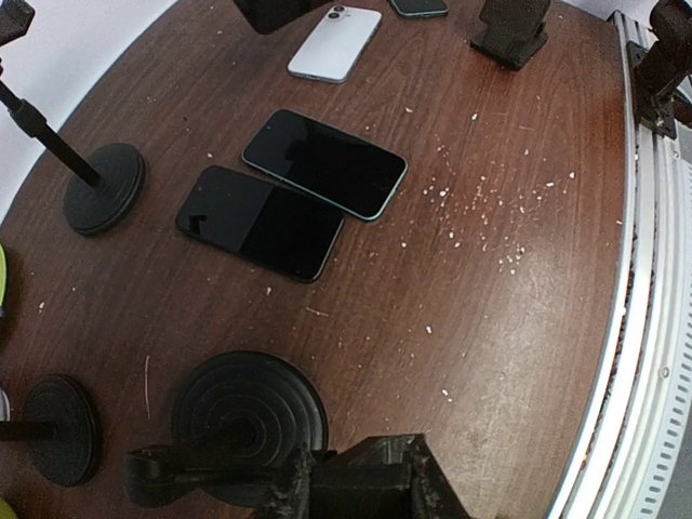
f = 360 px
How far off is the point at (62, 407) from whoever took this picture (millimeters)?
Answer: Around 247 mm.
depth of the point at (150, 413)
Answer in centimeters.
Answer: Roughly 26.1 cm from the viewpoint.
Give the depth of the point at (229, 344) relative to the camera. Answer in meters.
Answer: Roughly 0.278 m.
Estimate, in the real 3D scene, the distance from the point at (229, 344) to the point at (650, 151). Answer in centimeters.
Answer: About 50.4 cm, straight-line.
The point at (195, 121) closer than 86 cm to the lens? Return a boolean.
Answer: true
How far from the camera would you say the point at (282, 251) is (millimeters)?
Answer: Roughly 295 mm from the viewpoint.
